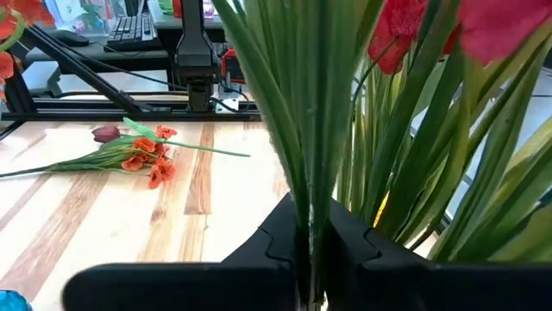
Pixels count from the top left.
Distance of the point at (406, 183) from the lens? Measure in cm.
It's 11.3 centimeters away.
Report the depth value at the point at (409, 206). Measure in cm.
I'd estimate 11.5 centimeters.
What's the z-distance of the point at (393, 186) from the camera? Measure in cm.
The point at (393, 186) sits about 11.6 centimeters away.
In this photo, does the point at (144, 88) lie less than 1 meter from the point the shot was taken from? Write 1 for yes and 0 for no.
1
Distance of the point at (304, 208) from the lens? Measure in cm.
Depth: 8.3 centimeters.
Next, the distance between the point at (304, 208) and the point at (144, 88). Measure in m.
Best guess: 0.802 meters.
